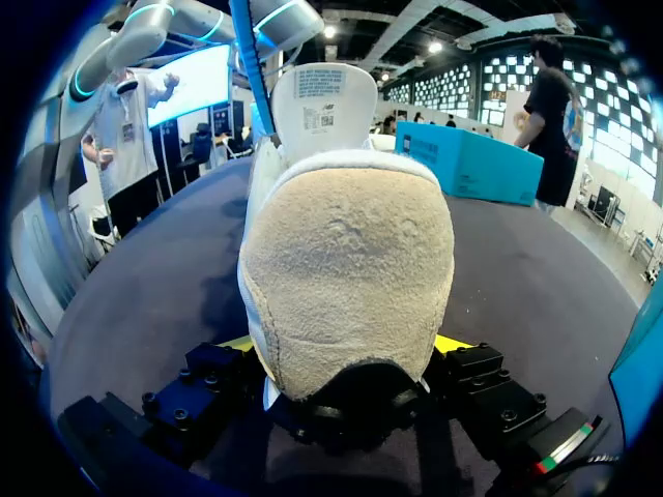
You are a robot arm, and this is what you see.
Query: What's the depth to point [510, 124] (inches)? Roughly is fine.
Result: ~144 inches
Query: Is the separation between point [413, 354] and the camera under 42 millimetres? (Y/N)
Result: N
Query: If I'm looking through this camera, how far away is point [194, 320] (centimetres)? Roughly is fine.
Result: ~14 centimetres
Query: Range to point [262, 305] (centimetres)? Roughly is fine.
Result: ~6 centimetres
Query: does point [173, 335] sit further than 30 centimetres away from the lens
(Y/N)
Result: N
